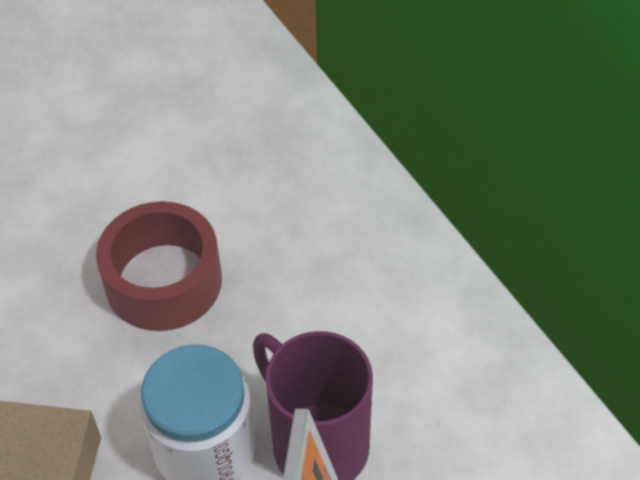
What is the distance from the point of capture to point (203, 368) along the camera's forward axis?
81.9cm

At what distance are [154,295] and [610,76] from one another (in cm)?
49.1

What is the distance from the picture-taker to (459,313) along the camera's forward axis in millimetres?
959

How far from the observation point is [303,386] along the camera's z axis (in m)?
0.878

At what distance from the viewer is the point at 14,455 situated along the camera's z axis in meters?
0.838

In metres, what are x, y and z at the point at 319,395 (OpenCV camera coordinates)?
(0.000, 0.121, 0.895)

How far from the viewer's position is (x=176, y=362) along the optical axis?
822 millimetres

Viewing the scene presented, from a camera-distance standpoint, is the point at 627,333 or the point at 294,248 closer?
the point at 294,248

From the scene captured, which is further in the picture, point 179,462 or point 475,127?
point 475,127

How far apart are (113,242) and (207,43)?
289 mm

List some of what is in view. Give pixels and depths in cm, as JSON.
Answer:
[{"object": "mug", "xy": [321, 388], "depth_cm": 88.6}, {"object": "jar", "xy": [198, 415], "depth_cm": 79.7}]

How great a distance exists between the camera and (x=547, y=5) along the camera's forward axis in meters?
1.139

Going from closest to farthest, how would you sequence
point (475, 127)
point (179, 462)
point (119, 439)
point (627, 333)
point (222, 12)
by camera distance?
point (179, 462)
point (119, 439)
point (222, 12)
point (627, 333)
point (475, 127)

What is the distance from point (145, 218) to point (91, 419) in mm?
188

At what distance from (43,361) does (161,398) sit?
176 millimetres

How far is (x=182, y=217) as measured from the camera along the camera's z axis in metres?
0.963

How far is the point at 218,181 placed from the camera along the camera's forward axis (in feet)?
3.432

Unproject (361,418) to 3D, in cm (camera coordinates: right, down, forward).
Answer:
(2.9, 12.5, 80.1)
